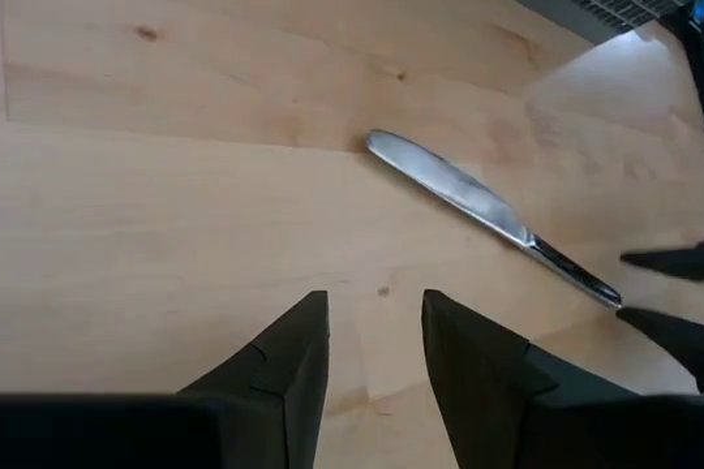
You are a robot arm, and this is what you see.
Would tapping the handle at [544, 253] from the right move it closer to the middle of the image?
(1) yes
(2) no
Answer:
(1)
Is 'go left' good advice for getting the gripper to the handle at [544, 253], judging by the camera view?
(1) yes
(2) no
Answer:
(2)
